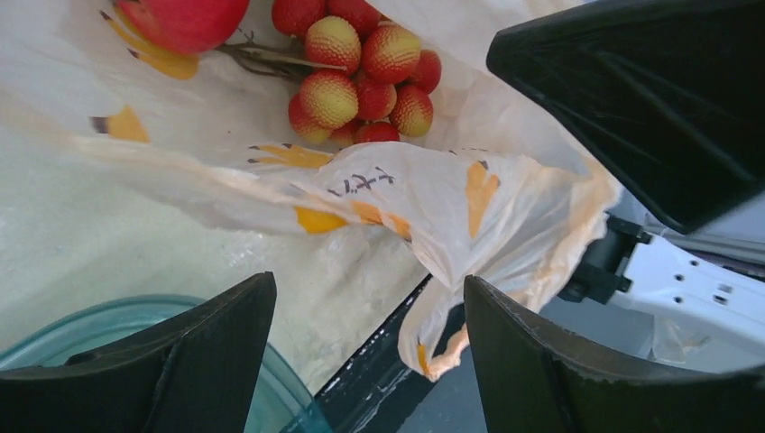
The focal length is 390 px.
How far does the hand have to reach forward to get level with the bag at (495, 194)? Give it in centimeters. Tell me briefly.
Around 7.1 cm to go.
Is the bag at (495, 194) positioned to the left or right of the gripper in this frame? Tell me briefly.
From what I can see, right.
